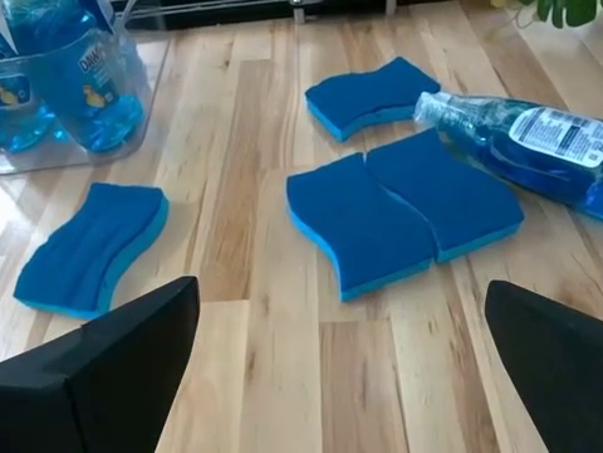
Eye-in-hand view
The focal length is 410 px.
After mirroring the image horizontally, which of the two has the larger x coordinate, the bottle near (583, 159) or the blue sponge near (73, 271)? The blue sponge.
To decrease the gap between the blue sponge and the bottle near (583, 159) by moving only the blue sponge, do I sweep it left or right in the image? Right.
A horizontal line sweeps up the photo from the bottom edge. Which of the blue sponge or the bottle near (583, 159) does it touch first? The blue sponge.
If the robot must leave behind whichever item appears nearer the bottom of the photo, which of the blue sponge or the bottle near (583, 159) does it take? The bottle.
